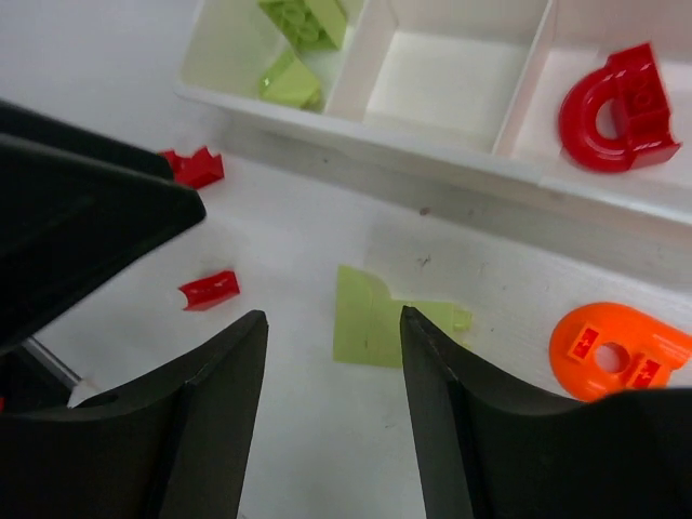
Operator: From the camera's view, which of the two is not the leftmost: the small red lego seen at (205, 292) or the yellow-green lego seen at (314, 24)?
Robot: the yellow-green lego
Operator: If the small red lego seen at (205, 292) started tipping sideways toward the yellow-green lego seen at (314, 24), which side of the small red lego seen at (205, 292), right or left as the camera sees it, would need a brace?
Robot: right
